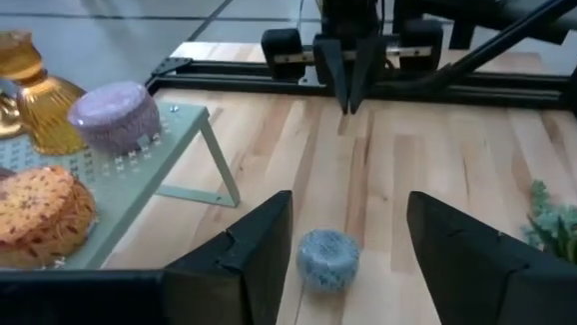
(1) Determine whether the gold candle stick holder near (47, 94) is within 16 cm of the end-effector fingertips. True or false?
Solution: false
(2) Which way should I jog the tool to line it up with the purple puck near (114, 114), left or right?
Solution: left
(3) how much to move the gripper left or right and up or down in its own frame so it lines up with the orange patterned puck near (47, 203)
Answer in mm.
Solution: left: 176, then down: 42
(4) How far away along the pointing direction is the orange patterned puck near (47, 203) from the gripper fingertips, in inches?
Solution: 2.8
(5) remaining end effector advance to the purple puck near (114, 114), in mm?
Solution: 146
